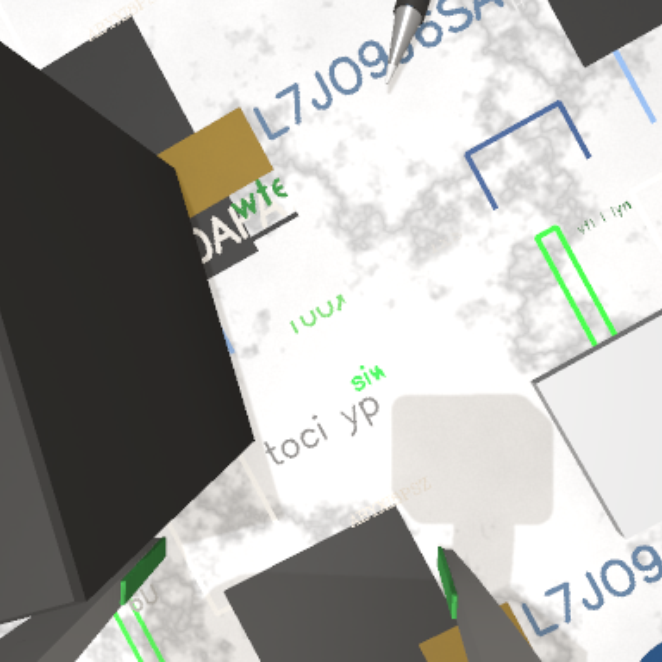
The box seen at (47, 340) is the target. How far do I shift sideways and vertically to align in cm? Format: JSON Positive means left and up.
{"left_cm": 2.6, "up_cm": 6.3}
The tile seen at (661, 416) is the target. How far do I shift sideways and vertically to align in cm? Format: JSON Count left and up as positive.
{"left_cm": -9.8, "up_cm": 4.0}
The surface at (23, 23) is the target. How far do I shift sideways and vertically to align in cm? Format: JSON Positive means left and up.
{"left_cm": 8.4, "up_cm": 15.4}
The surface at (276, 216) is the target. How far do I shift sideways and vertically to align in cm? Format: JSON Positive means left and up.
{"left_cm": 0.8, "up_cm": 9.6}
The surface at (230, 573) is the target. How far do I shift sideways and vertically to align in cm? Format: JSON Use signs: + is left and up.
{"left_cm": 2.2, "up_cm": -1.0}
